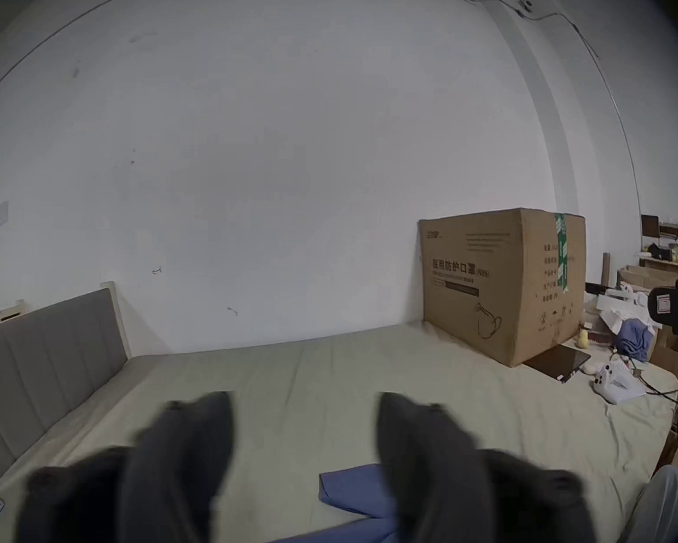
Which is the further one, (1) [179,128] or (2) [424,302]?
(2) [424,302]

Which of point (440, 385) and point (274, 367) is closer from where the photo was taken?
point (440, 385)

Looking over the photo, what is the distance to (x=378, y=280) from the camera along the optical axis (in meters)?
1.171

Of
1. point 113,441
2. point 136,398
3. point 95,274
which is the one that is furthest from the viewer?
point 95,274

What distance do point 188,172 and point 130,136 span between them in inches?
16.28

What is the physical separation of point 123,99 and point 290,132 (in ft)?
3.102

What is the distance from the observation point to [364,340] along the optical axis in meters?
1.023

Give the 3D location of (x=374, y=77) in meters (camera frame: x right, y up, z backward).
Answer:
(0.216, 1.013, -1.058)

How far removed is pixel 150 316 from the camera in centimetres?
92.0

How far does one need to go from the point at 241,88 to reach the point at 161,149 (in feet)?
1.544

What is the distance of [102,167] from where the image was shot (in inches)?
30.68

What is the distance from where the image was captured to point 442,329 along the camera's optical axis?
1076 millimetres

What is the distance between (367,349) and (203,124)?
1207 mm

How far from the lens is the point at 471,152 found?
1.226m

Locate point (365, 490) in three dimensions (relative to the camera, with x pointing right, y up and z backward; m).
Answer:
(0.059, -0.368, -0.317)

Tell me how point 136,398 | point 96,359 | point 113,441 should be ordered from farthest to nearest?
point 96,359 → point 136,398 → point 113,441

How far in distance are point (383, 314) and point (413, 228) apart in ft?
1.436

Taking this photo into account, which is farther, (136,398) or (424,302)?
(424,302)

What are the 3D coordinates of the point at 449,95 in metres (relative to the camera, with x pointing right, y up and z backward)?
(0.673, 1.025, -1.160)

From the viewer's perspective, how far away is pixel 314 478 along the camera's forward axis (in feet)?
1.153

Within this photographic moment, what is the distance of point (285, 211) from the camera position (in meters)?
1.036

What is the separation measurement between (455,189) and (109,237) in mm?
1760

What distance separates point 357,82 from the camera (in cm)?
104.4
